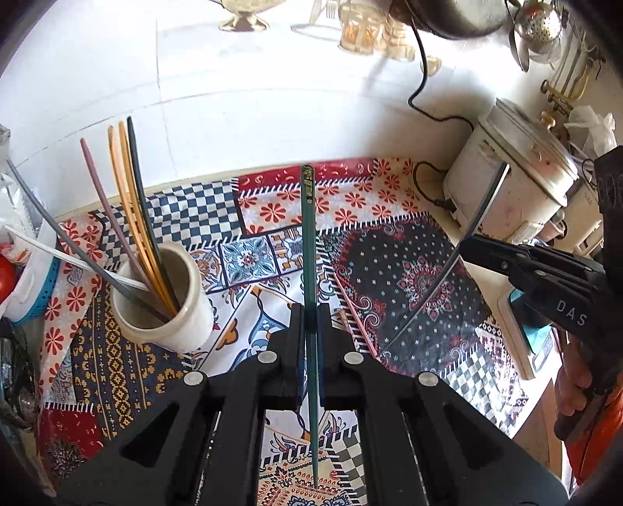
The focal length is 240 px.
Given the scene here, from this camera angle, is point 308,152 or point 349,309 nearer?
point 349,309

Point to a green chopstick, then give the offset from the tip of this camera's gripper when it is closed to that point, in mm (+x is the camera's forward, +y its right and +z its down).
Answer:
(308, 249), offset (-2, -2, -35)

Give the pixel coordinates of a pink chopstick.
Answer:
[352,315]

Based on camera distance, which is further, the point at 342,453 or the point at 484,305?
the point at 484,305

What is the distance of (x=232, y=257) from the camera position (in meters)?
0.302

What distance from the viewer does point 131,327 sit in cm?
14.5

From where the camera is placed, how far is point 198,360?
0.224 m

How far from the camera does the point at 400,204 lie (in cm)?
43.1

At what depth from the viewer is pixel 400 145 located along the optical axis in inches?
15.97

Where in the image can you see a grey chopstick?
[485,206]

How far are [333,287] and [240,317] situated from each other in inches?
4.92

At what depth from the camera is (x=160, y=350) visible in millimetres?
217

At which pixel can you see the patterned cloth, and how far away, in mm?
[409,273], 344 mm

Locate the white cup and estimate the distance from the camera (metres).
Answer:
(164, 304), 0.199 metres

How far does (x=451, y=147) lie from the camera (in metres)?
0.450

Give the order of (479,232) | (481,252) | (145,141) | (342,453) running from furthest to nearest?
1. (479,232)
2. (145,141)
3. (342,453)
4. (481,252)

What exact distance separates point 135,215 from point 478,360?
0.472 m

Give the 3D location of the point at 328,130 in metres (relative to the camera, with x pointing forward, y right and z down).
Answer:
(0.335, 0.025, -0.184)

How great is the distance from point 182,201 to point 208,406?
337 mm

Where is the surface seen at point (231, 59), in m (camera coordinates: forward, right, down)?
(0.197, -0.093, -0.219)

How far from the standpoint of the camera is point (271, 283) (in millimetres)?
296

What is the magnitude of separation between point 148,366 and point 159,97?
31.5 cm
